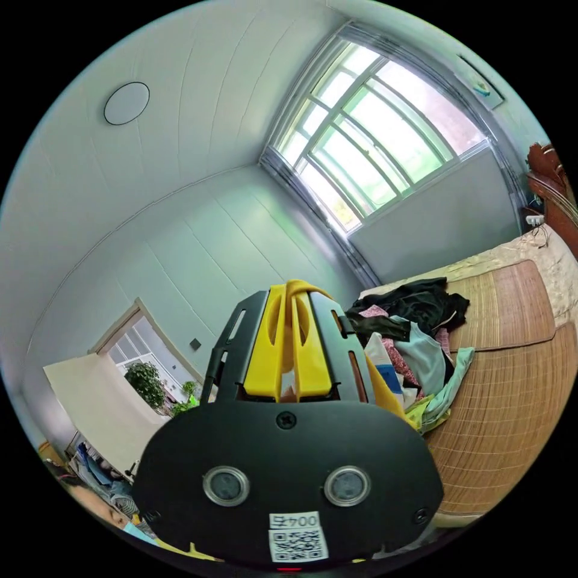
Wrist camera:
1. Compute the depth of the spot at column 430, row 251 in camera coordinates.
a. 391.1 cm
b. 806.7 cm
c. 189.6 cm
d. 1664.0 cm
c
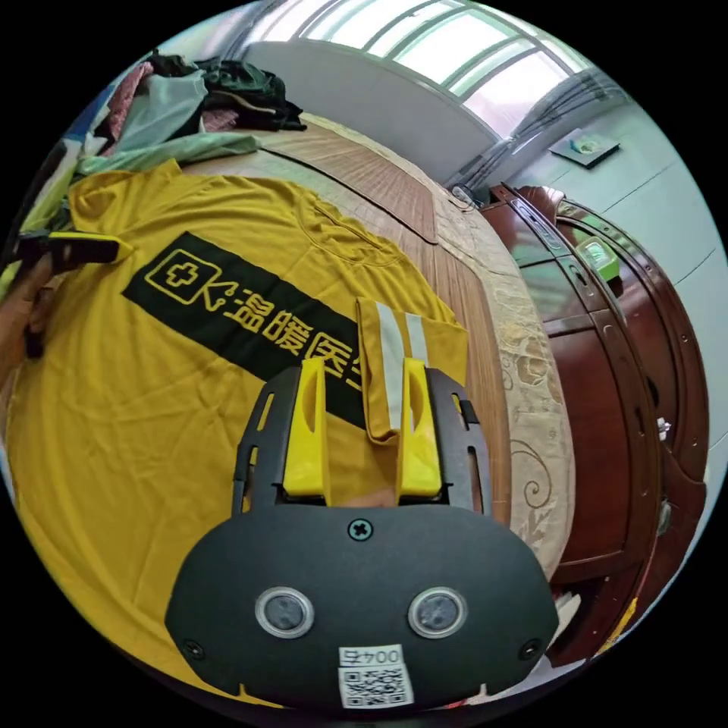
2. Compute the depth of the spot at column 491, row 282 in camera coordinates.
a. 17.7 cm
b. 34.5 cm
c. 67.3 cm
c
